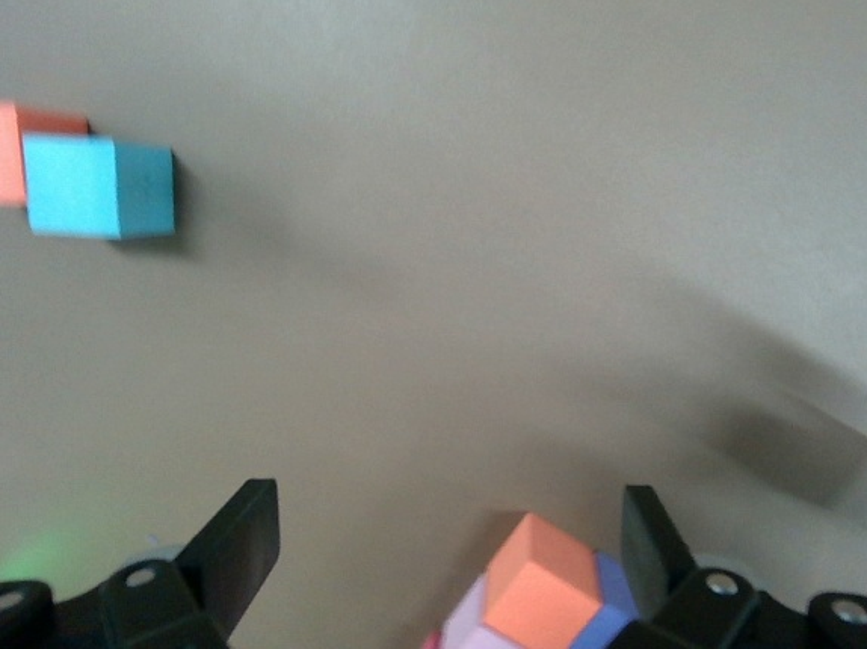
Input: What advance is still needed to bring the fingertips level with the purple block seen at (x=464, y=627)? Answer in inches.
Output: 9.6 in
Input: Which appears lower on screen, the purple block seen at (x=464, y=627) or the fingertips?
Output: the purple block seen at (x=464, y=627)
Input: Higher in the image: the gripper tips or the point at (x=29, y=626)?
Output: the gripper tips
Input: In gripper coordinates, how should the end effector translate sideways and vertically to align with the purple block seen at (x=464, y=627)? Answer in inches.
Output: left by 0.3 in; down by 8.1 in
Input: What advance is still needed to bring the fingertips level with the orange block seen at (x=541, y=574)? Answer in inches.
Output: 8.4 in
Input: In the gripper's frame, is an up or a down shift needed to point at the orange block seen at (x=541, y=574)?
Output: down
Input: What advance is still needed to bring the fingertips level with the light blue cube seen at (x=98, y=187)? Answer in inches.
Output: 8.3 in
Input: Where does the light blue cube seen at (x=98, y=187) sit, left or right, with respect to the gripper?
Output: left
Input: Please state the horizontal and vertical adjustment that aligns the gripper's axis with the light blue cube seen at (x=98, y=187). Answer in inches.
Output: left by 9.3 in; up by 4.4 in
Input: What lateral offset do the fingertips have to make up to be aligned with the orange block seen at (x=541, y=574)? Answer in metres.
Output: right by 0.046 m
